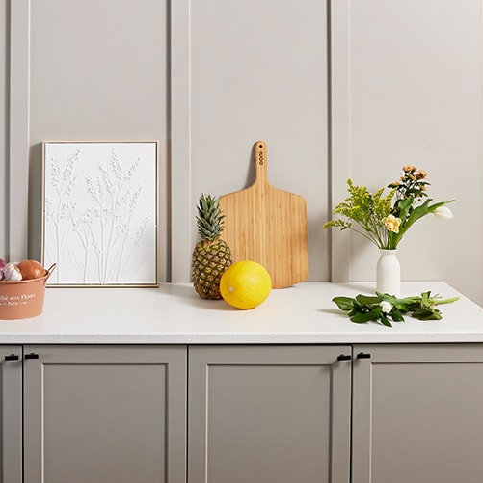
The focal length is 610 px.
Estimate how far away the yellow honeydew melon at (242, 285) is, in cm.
205.9
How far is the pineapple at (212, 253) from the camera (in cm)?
221.9
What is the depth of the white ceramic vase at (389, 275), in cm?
223.2
